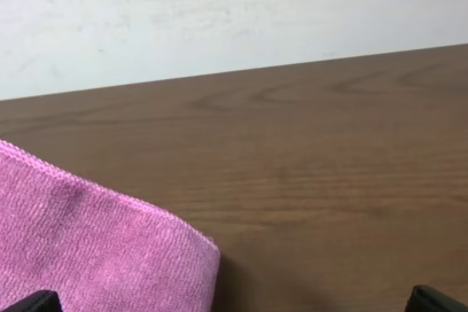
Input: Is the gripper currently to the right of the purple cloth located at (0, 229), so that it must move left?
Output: Yes.
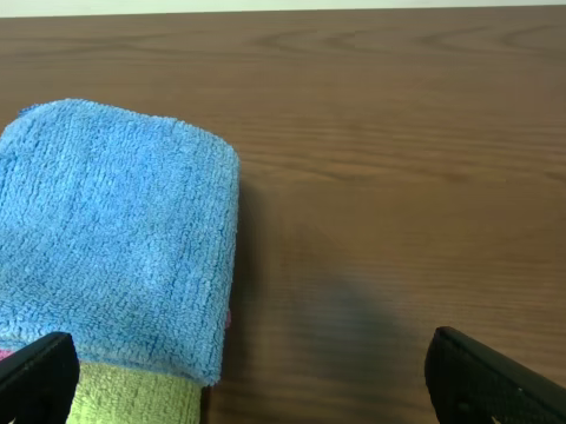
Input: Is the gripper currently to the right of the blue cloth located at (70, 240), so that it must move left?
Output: Yes.
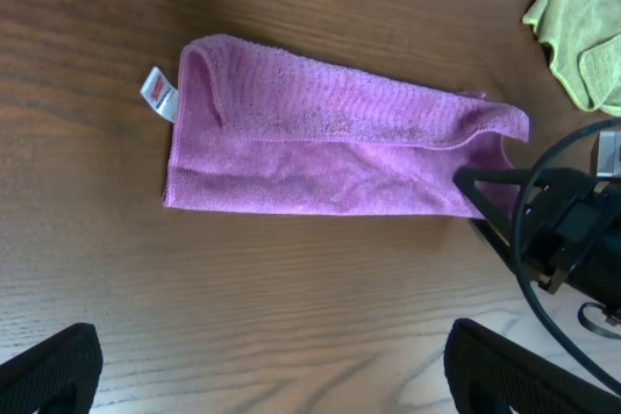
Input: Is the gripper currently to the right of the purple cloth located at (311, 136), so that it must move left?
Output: No.
